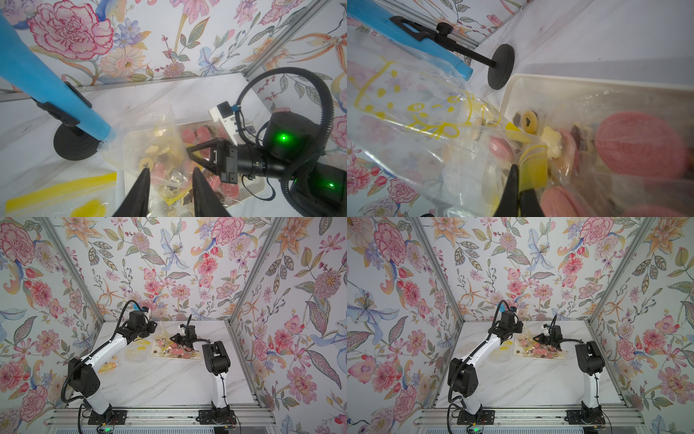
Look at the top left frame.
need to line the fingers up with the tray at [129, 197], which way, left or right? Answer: Left
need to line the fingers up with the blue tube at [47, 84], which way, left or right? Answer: Left
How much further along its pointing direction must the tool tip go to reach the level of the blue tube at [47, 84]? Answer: Roughly 7.1 cm
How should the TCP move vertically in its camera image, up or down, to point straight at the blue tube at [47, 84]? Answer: Up
